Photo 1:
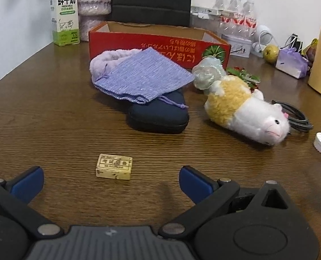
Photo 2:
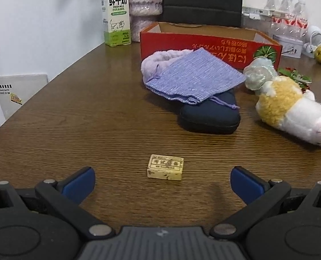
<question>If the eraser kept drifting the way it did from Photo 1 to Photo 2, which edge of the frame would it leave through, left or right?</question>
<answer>right</answer>
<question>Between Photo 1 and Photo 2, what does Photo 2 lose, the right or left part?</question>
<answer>right</answer>
